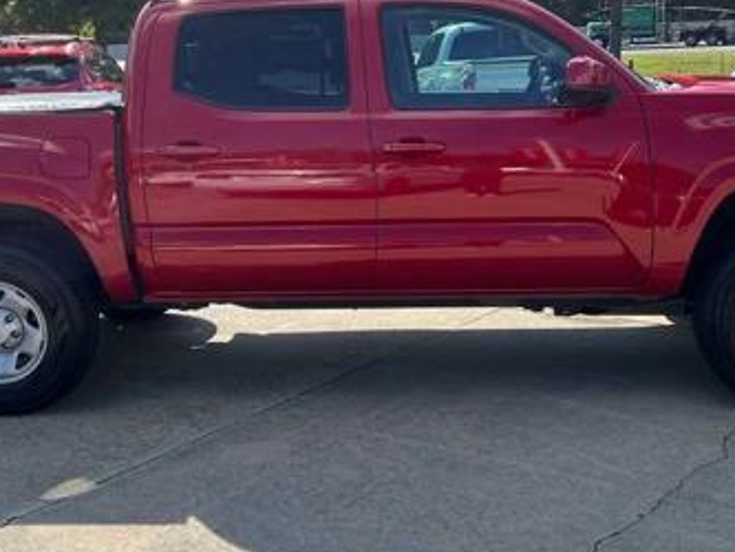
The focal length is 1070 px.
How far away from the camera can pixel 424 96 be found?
4.66m

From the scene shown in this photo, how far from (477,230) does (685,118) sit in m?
1.01

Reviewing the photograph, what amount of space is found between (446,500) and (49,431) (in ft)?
6.31

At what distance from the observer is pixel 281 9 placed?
188 inches

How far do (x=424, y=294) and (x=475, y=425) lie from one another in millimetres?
630

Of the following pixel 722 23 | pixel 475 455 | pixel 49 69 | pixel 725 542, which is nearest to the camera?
pixel 725 542

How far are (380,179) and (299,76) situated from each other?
0.60 metres

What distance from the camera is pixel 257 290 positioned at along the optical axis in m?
4.89

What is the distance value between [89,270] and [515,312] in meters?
2.79

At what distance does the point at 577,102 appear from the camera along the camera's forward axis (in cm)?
449

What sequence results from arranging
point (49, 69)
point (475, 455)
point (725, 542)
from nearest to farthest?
point (725, 542), point (475, 455), point (49, 69)

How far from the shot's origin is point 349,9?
15.5ft

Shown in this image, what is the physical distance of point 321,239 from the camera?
4.72 m

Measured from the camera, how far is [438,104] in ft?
15.2

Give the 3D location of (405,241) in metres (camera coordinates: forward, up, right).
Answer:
(4.71, 0.15, 0.17)

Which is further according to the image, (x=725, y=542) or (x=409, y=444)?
(x=409, y=444)

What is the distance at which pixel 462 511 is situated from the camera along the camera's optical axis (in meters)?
3.81

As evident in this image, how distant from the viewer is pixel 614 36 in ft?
105

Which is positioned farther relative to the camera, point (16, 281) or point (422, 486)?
point (16, 281)

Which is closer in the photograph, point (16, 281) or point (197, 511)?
point (197, 511)

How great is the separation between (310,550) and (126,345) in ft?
9.65

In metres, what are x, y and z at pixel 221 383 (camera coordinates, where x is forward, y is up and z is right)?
(5.42, -0.54, -0.73)

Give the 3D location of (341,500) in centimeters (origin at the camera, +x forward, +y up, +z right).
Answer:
(394, -81, -10)
